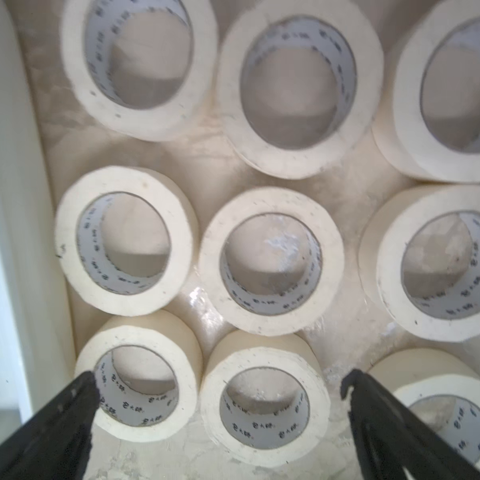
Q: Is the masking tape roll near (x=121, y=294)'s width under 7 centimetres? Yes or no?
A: No
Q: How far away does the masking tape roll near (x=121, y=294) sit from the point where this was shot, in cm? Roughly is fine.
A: Approximately 23 centimetres
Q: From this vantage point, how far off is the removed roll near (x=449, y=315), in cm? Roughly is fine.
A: Approximately 22 centimetres
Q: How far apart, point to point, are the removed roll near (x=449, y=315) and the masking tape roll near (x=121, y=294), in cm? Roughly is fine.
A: Approximately 27 centimetres
